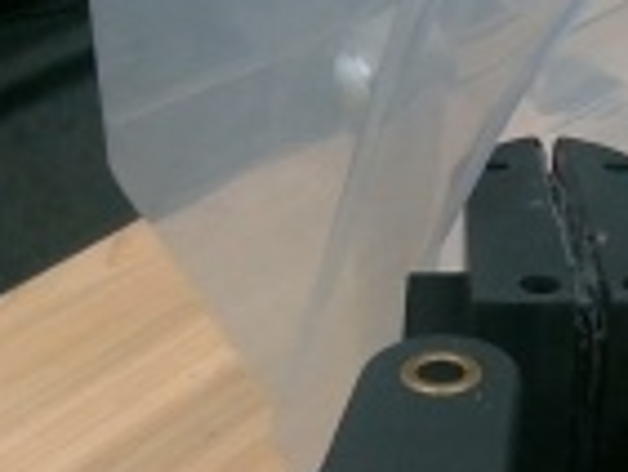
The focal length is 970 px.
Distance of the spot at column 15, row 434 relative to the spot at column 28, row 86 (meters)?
1.566

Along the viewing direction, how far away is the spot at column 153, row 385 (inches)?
15.0

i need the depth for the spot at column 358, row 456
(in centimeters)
6.8

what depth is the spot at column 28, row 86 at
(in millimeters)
1849

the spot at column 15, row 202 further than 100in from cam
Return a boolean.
false

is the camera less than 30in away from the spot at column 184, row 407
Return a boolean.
true

